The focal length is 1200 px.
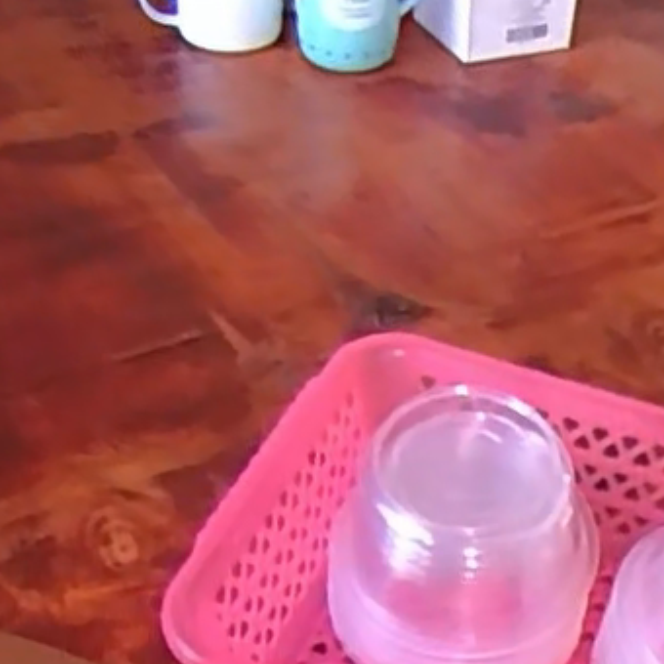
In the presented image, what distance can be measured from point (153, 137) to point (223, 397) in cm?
31.0

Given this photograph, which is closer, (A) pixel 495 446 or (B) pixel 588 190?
(A) pixel 495 446

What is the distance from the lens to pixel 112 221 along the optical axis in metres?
0.813

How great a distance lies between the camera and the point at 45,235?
79.6cm

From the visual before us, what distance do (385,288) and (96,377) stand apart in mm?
198

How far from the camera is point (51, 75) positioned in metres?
0.974

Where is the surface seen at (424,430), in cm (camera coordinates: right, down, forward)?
(4.1, 4.3, 52.2)

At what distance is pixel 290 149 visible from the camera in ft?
3.005

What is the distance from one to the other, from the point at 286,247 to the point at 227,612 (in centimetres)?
35.6

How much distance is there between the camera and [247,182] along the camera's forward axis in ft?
2.863

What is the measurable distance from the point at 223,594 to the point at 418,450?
0.102 metres

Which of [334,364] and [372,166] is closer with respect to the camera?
[334,364]

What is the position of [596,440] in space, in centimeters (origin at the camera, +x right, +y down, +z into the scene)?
(12.8, 5.3, 57.1)

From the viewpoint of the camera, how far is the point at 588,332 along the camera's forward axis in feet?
2.424

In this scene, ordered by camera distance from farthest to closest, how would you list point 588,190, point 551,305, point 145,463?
point 588,190 → point 551,305 → point 145,463

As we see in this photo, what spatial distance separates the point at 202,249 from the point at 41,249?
0.101 m

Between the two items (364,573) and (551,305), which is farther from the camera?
(551,305)

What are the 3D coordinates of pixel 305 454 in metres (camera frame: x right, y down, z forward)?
(-0.011, 0.055, 0.545)

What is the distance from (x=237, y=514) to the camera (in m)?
0.501

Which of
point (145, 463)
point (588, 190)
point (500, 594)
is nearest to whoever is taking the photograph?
point (500, 594)

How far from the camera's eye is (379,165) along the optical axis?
0.897 m

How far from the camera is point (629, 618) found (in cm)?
50.7

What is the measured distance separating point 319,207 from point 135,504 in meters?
0.306
